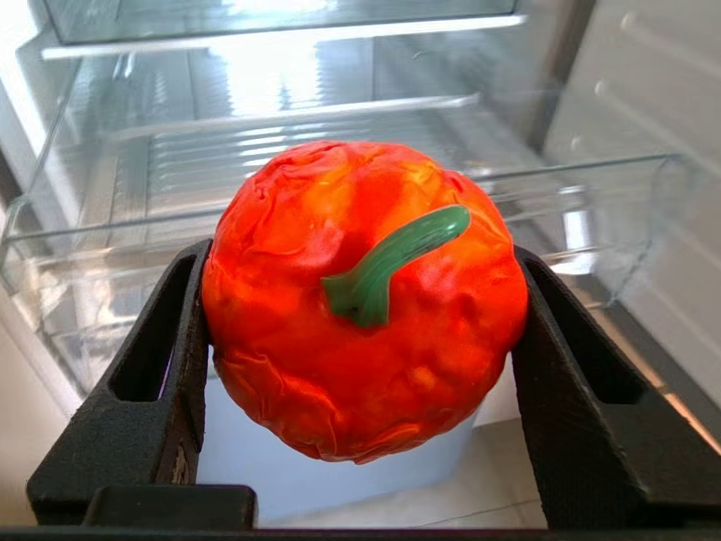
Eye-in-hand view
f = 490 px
Q1. Is the spot at (151,124) farther from the camera than the spot at (719,235), or is it the other way around?
A. the spot at (151,124) B. the spot at (719,235)
A1. A

Q2. How far off is the spot at (565,38) from whoever took this picture?
A. 46.8cm B. 117.8cm C. 74.3cm D. 186.9cm
A2. A

Q3. The spot at (85,194) vs the spot at (9,116): is the first one nearer the camera?
A. Yes B. No
A3. B

Q4. Determine whether the spot at (540,149) is positioned at a distance of less than 20cm from the camera.
A. No B. Yes
A4. A

Q5. If I drew a straight line from the spot at (565,38) to the spot at (540,149), how long would it be?
A. 17.3cm B. 6.5cm C. 4.0cm D. 10.6cm
A5. D

Q6. How far into the scene is the spot at (161,52), counting from the camera?
A. 93.7cm B. 45.9cm
A6. B

Q7. Using depth, how far is the spot at (9,116) from the spot at (85,194)?
A. 6.4cm B. 10.5cm C. 3.9cm
A7. B

